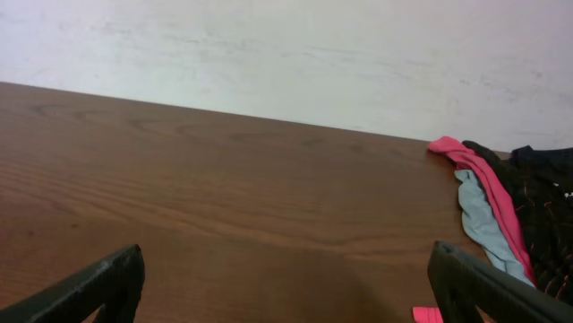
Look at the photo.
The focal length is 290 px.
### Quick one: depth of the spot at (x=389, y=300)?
10.9 inches

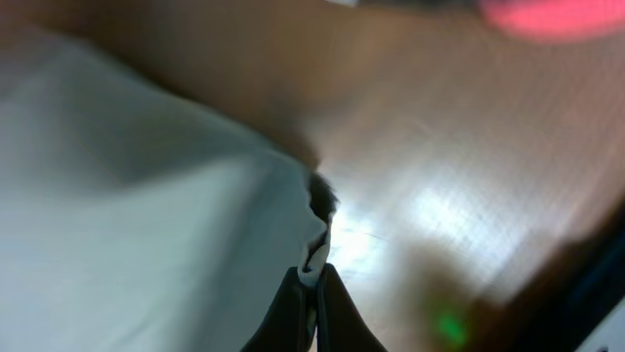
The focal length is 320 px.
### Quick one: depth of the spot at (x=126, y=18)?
5.3 inches

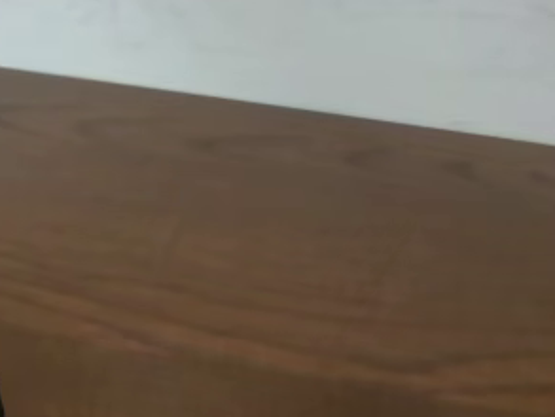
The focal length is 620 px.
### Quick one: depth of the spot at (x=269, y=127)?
22.7 inches

